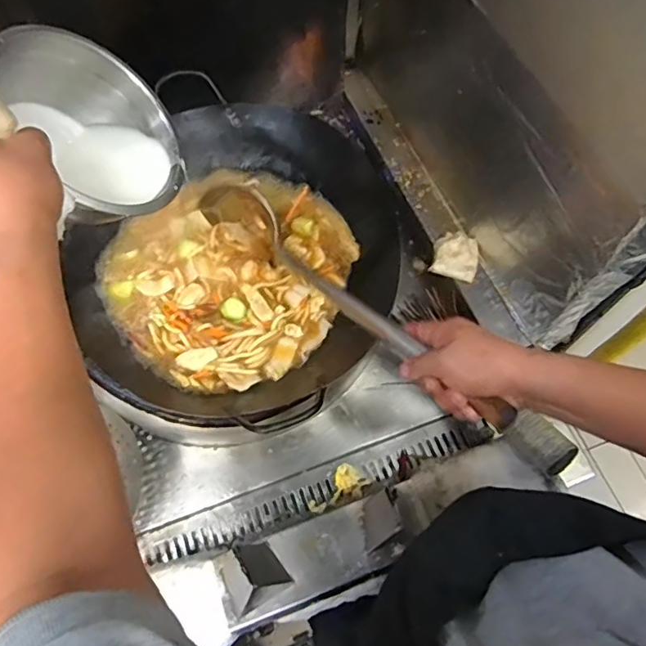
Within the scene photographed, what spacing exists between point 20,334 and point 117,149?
11.75 inches

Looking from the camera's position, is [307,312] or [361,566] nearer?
[361,566]

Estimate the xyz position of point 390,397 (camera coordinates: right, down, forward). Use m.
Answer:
(0.097, 0.108, 0.756)

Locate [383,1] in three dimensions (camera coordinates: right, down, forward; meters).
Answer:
(0.090, -0.476, 0.791)

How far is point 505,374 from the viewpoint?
438mm

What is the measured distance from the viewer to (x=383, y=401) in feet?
2.48

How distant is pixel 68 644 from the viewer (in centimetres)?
20.4

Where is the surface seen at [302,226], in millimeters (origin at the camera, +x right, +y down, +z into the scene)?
(-28, -137, 752)

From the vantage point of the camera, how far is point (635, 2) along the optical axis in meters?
0.41

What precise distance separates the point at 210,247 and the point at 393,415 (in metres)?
0.35

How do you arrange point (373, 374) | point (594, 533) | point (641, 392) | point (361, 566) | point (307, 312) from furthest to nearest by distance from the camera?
point (373, 374) → point (307, 312) → point (361, 566) → point (641, 392) → point (594, 533)

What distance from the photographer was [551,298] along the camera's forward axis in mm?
658

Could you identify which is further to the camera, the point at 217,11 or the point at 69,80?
the point at 217,11

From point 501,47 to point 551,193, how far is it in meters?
0.16

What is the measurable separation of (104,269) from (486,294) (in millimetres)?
535

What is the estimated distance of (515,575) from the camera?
339 millimetres

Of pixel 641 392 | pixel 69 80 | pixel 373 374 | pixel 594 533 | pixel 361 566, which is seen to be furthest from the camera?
pixel 373 374

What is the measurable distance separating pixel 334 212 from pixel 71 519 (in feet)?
1.88

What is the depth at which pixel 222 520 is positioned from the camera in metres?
0.69

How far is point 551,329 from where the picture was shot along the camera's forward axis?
27.02 inches

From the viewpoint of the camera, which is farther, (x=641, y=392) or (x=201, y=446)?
(x=201, y=446)

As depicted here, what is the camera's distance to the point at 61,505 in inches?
9.98

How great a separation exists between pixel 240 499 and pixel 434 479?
0.26 metres
